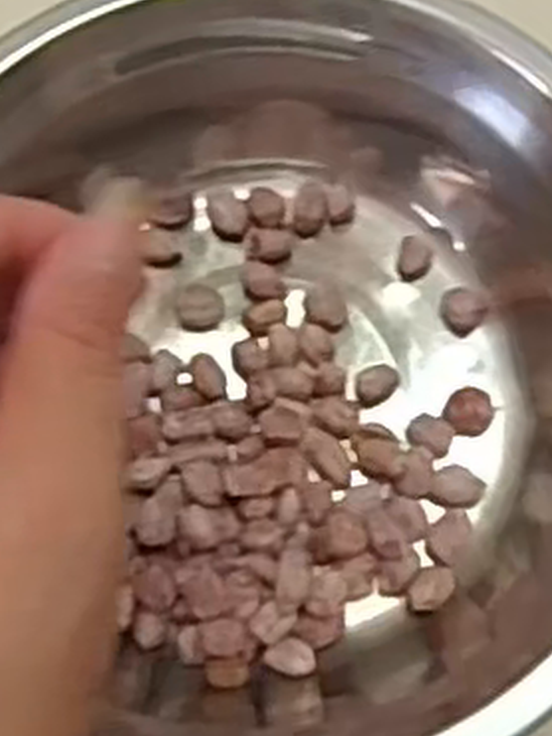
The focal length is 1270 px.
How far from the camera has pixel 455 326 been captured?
0.344 metres

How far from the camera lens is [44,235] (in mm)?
226

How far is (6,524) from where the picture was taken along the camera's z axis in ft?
0.666

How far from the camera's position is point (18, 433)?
0.694 feet

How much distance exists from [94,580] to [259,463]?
0.387ft

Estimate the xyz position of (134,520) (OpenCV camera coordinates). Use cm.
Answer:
(-3.5, 3.7, 32.2)

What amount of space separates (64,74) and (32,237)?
0.328 feet

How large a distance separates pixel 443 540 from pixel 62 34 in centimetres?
15.7

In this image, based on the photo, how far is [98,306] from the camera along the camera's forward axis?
221mm

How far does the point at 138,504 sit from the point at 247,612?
0.038 meters

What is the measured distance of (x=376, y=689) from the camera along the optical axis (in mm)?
330

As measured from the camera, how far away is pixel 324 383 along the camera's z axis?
0.337m

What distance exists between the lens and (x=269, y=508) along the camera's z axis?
324mm

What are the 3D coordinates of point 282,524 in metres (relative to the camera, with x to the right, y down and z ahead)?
(0.002, 0.038, 0.324)

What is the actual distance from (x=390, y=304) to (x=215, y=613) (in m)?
0.100

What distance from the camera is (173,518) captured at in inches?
12.66

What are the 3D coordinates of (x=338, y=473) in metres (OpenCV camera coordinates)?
(0.016, 0.026, 0.333)
